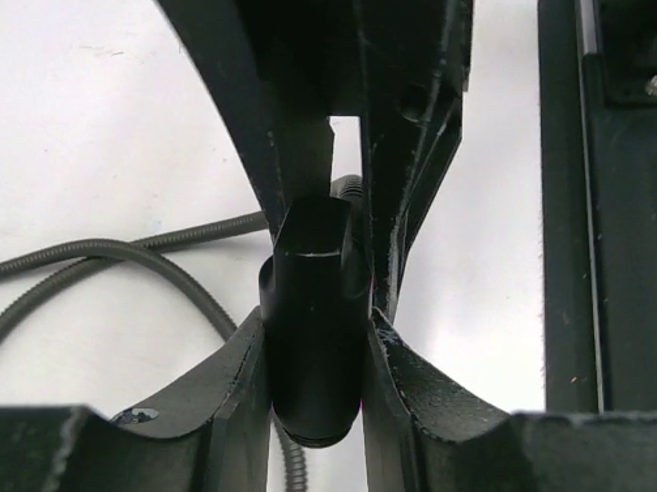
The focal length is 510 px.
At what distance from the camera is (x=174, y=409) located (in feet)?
0.249

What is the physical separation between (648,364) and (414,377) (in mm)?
294

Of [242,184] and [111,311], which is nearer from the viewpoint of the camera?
[111,311]

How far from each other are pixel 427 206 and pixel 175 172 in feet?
1.021

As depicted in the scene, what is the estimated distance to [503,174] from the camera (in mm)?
399

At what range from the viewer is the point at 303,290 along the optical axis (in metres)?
0.107

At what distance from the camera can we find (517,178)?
0.396m

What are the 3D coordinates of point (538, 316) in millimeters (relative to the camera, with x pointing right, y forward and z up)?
(141, 342, -47)

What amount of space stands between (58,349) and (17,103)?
284 mm

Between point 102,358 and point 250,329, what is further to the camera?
point 102,358

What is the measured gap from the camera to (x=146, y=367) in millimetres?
360

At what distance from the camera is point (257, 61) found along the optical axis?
0.412 ft

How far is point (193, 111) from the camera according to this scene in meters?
0.474

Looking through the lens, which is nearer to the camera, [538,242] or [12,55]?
[538,242]

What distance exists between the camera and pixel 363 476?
30.8cm

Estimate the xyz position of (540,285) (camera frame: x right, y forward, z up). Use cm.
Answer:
(14.6, 35.3, -2.7)

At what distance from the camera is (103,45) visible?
1.765ft

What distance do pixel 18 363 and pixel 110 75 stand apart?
0.294 m

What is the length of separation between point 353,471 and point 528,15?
42.5 cm

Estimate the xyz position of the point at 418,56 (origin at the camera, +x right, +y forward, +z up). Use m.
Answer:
(0.020, 0.113, 0.041)

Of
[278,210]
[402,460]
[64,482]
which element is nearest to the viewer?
[64,482]

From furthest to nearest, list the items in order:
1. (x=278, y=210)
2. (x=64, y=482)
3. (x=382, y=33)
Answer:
(x=278, y=210) → (x=382, y=33) → (x=64, y=482)

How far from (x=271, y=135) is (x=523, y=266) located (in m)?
0.274
